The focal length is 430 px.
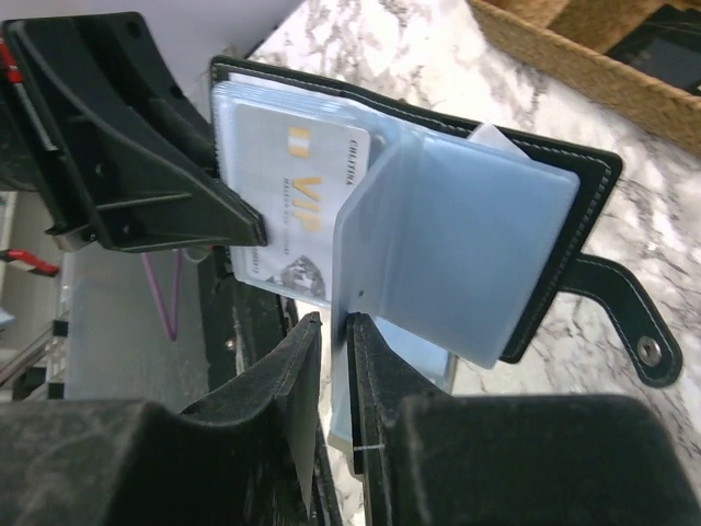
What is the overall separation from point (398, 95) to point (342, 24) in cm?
16.2

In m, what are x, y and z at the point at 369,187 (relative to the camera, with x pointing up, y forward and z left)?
(0.023, 0.129, -0.005)

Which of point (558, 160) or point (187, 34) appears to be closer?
point (558, 160)

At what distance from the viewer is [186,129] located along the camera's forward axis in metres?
0.198

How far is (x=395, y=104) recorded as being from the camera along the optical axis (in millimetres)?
146

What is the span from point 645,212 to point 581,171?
0.645ft

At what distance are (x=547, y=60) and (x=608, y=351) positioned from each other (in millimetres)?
212

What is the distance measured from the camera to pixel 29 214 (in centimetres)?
218.8

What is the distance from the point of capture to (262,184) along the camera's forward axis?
175 mm

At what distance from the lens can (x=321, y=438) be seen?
390mm

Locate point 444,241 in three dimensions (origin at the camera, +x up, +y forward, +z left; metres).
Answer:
(0.009, 0.154, -0.032)

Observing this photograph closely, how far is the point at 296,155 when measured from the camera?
16.1cm

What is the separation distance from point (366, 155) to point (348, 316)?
56 mm

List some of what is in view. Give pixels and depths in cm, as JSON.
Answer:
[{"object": "holder", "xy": [597, 181], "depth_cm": 12.8}, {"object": "silvery VIP card", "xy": [287, 202], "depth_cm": 17.4}]

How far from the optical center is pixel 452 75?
40.4 centimetres

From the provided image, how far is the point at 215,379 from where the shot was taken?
0.495m

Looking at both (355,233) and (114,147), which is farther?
(114,147)

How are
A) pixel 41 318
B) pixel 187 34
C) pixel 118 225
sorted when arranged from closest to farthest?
pixel 118 225 < pixel 187 34 < pixel 41 318
